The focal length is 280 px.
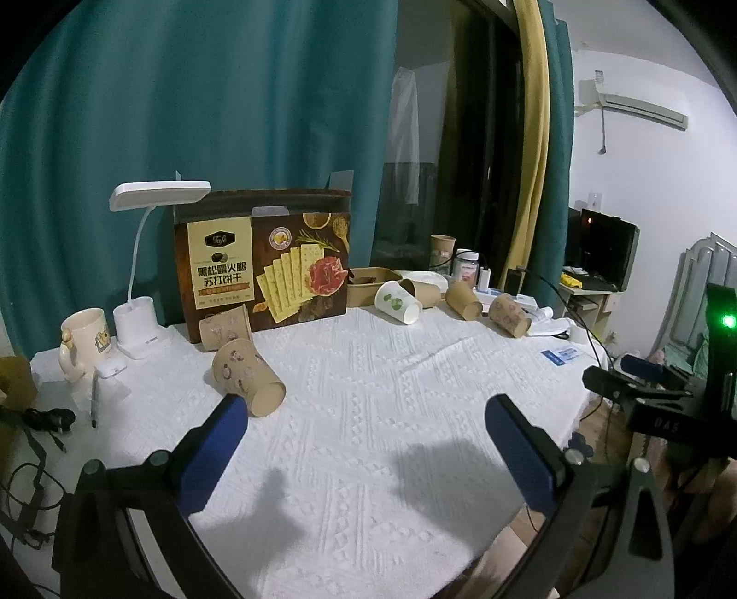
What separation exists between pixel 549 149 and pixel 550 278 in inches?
22.70

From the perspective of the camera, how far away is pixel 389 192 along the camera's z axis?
145.3 cm

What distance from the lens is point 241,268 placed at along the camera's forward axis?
0.450 metres

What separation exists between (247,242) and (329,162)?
0.917ft

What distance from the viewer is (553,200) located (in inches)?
36.73

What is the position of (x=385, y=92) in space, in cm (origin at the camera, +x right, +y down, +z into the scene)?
(4.5, -48.9, 48.3)

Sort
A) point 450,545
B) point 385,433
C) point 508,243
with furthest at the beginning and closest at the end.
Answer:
point 508,243
point 385,433
point 450,545

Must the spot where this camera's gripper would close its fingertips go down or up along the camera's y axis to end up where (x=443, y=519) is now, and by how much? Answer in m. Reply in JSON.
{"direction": "down", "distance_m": 0.160}

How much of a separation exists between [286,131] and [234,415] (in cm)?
61.2

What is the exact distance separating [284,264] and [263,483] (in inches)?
14.52

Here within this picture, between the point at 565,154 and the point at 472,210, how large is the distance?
546 millimetres

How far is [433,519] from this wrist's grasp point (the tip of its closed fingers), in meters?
0.189

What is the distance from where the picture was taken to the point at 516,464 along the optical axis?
0.254 feet

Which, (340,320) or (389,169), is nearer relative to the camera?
(340,320)

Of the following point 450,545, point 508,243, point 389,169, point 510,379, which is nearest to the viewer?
point 450,545

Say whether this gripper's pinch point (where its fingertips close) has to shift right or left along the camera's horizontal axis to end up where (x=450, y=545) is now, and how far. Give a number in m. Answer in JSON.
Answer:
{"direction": "right", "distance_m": 0.078}

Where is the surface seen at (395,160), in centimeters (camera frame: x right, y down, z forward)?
(17.2, -86.5, 141.9)

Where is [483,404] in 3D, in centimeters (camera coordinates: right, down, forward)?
(17.2, 13.0, 37.0)

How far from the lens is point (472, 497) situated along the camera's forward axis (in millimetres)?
231

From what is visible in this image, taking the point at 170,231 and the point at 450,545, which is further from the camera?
the point at 170,231

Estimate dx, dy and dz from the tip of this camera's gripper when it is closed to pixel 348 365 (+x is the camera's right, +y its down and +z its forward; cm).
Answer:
(-2.5, 4.6, 31.2)

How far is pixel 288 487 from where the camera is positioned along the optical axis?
233 millimetres

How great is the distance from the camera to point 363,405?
360 mm

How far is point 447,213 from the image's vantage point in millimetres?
1321

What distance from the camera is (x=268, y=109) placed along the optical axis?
44.8 cm

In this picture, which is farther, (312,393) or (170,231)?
(170,231)

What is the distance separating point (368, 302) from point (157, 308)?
0.482 meters
